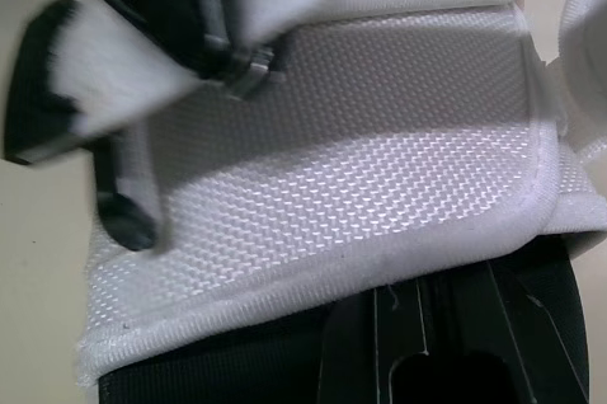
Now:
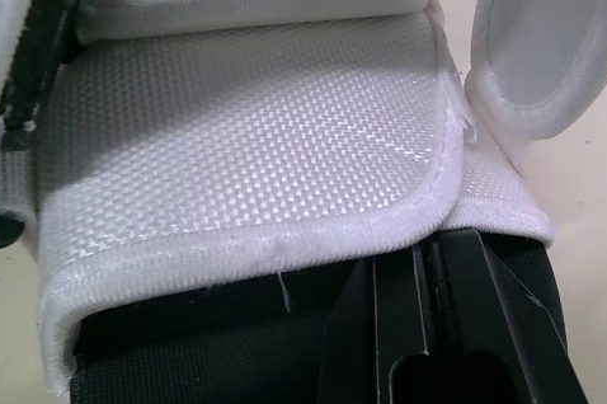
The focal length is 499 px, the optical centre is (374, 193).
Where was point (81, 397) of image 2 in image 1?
[119, 401]
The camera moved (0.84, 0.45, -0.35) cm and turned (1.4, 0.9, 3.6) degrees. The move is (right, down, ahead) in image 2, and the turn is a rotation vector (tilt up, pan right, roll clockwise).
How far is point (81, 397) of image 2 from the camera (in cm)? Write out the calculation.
Match in image 1: (119, 401)
Lens distortion: small
Without the rotation = (119, 401) rotated by (-1.4, -0.9, -3.6) degrees = (120, 433)
Parallax in x = 120 − 81 = 39 px
Pixels from centre = 120 − 374 = -254 px
Depth = (focal length × move right − pixels from centre × move ahead) ÷ parallax = (499 × 0.84 − (-254) × (-0.35)) ÷ 39 = (419.16 − 88.9) ÷ 39 = 330.26 ÷ 39 = 8.5 cm
